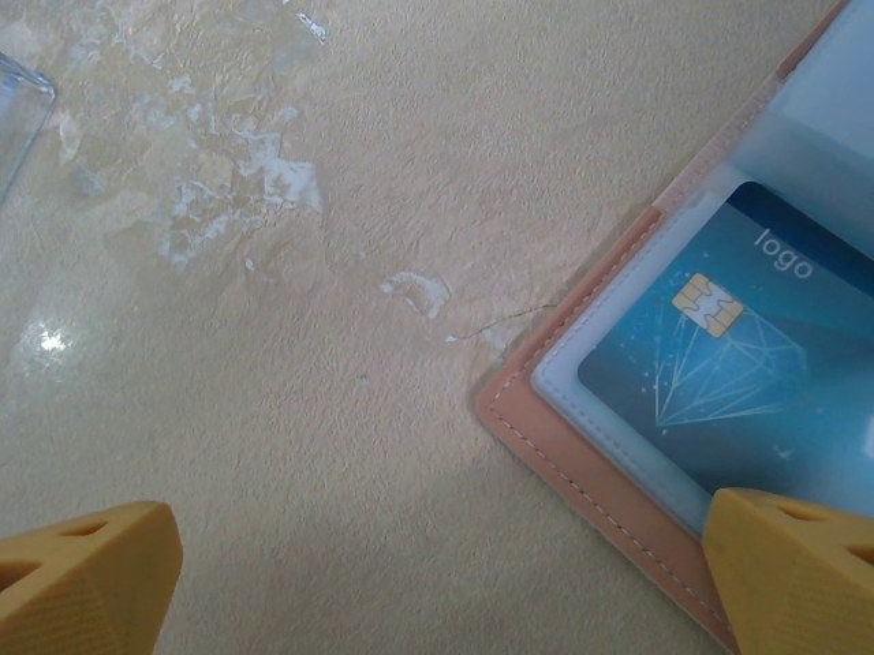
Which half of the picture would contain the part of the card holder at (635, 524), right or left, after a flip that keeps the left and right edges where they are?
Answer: Right
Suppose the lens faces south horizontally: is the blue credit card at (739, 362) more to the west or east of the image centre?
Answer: West
